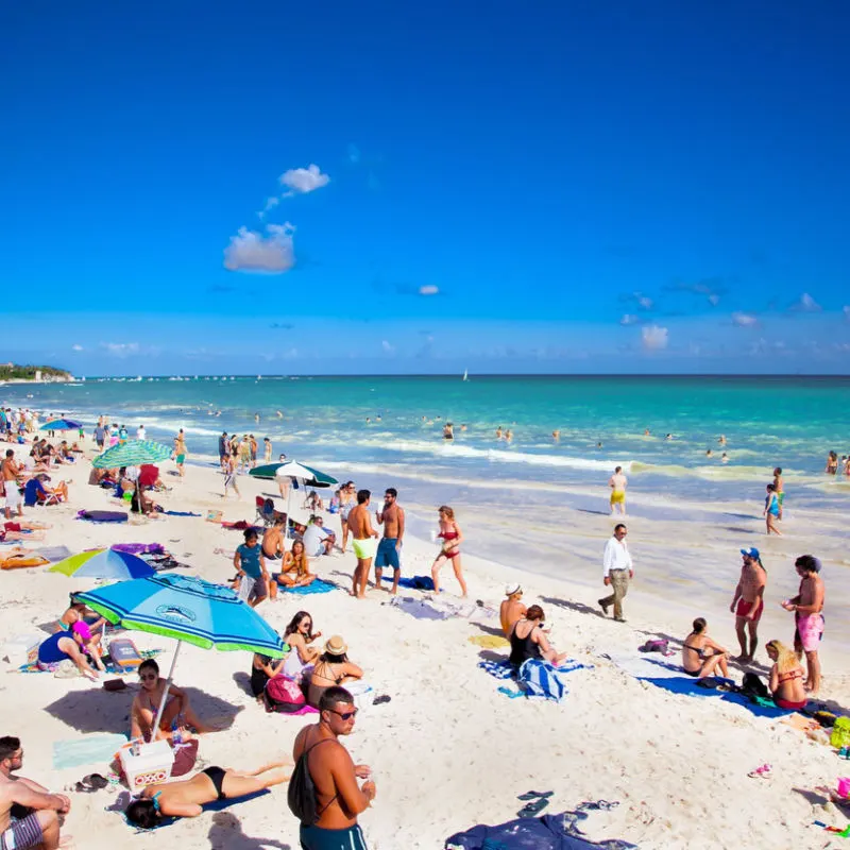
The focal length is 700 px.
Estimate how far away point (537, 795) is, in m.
5.633
